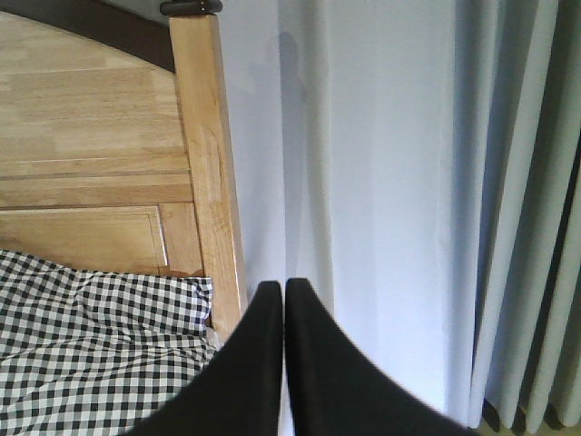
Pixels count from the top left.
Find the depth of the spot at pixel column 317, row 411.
Depth: 0.063 metres.
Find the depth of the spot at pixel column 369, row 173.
Depth: 0.819 metres.
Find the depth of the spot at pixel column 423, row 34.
Depth: 0.743 metres.
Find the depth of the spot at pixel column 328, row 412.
Depth: 0.063 metres.
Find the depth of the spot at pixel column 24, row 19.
Depth: 0.670 metres.
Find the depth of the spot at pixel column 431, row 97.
Depth: 0.767 metres.
